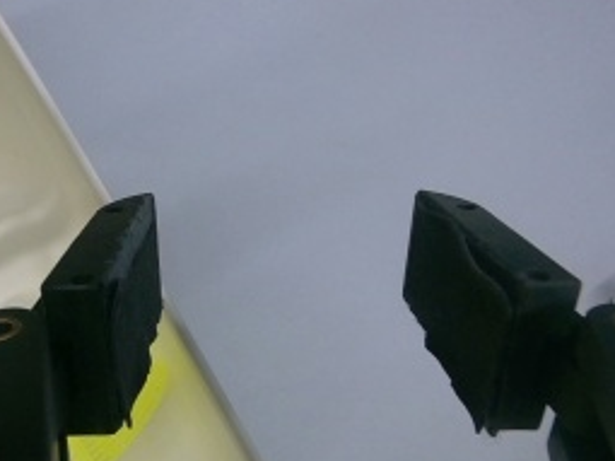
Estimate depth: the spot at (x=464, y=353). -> 0.090 m
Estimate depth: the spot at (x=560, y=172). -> 0.341 m
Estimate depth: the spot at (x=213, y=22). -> 0.311 m
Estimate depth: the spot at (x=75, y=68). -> 0.281 m
